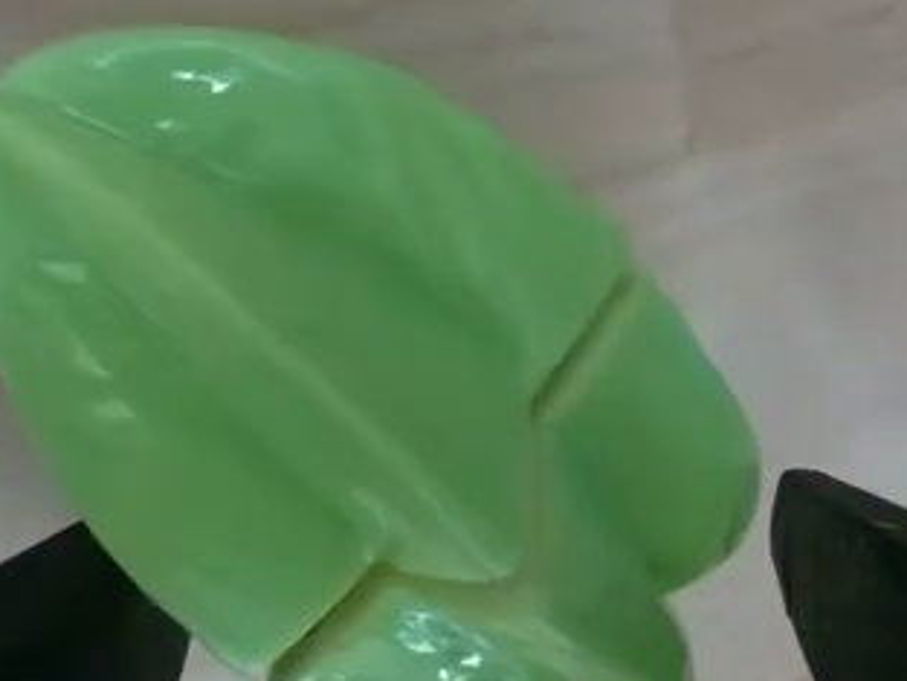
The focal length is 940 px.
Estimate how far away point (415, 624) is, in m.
0.084
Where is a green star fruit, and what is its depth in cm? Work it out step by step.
Pixel: (378, 404)
Opposite edges: (108, 549), (605, 218)
Apparent size = √((605 − 108)² + (549 − 218)²) = 597 px
Actual size ≈ 5.5 cm
Distance from the camera = focal length × actual size ÷ apparent size = 940 × 5.5 ÷ 597 = 8.7 cm
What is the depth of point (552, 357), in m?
0.087
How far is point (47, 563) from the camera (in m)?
0.084
